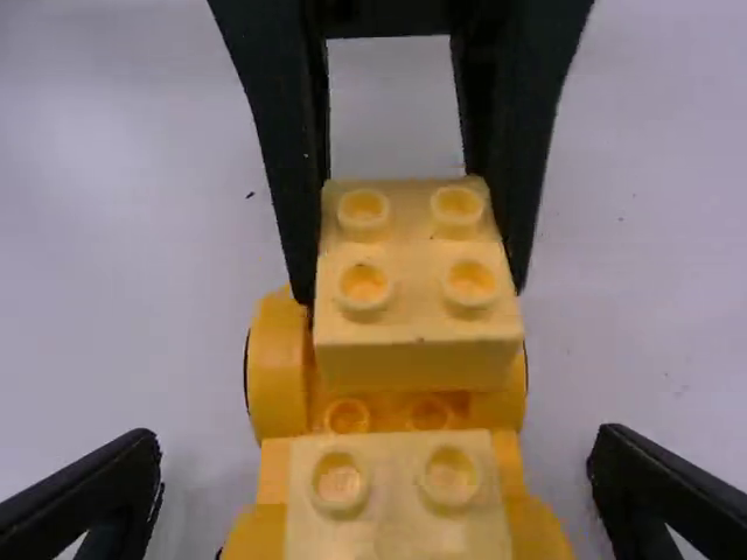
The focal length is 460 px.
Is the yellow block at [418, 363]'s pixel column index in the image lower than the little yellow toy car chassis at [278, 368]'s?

No.

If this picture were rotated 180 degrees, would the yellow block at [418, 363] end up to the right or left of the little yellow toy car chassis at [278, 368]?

Left.

